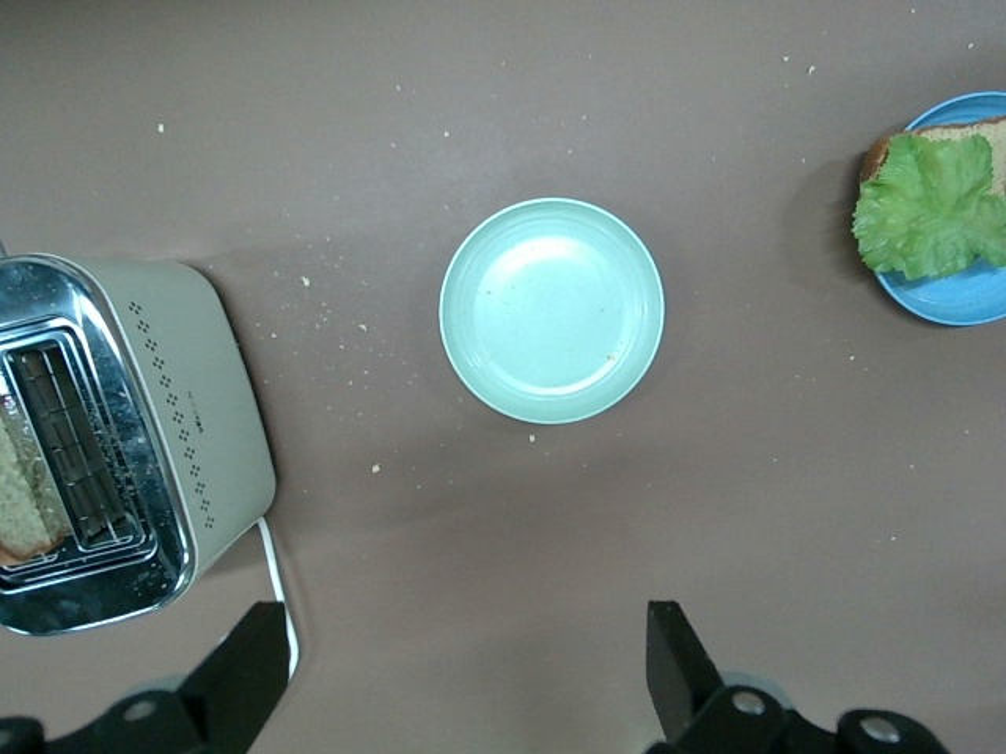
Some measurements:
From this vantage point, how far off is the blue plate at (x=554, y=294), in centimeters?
I'd estimate 55.3 centimeters.
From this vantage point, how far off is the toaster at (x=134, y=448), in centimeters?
I'd estimate 38.8 centimeters.
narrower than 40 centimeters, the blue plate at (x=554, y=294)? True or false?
true
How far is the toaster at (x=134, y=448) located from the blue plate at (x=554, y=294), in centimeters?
roughly 34.8 centimeters
